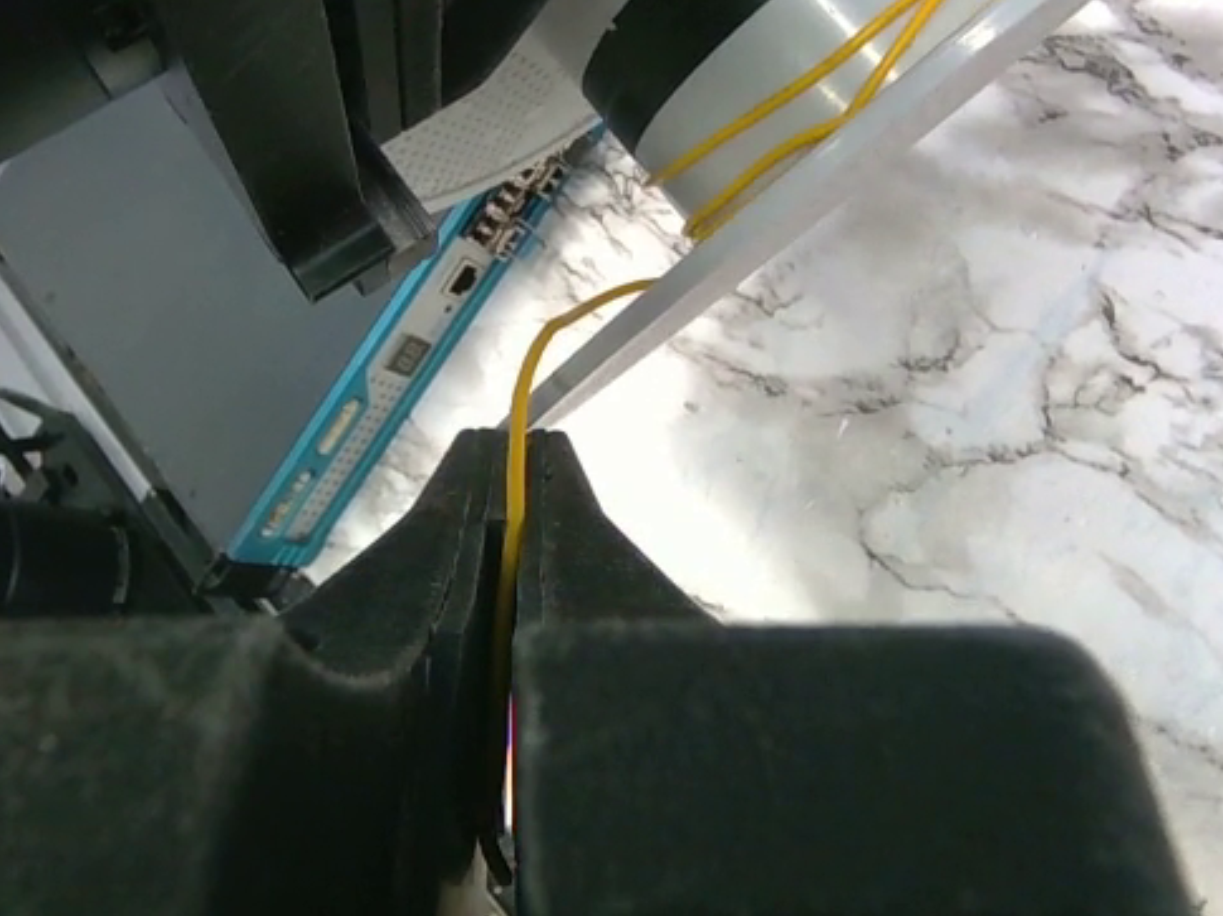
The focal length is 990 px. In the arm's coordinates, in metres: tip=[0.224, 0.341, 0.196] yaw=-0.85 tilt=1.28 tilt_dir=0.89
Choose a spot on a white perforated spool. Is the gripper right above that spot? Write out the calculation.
White perforated spool: pixel (528, 112)
Going straight down, the gripper lands at: (518, 456)
Gap right in the image ~ -0.017 m
Gap up in the image ~ 0.083 m
Image right, in the arm's axes = (cos(yaw), sin(yaw)) = (cos(-0.85), sin(-0.85)) = (0.660, -0.751)
Image up, in the arm's axes = (-sin(yaw), cos(yaw)) = (0.751, 0.660)
Move = gap right * image right + gap up * image up = -0.017 * (0.660, -0.751) + 0.083 * (0.751, 0.660) = (0.051, 0.068) m
New position = tip + move = (0.224, 0.341) + (0.051, 0.068) = (0.275, 0.409) m
Length of the move = sqrt(0.051**2 + 0.068**2) = 0.085 m
Lined up (within 0.02 m)? 0.085 >= 0.02, so no
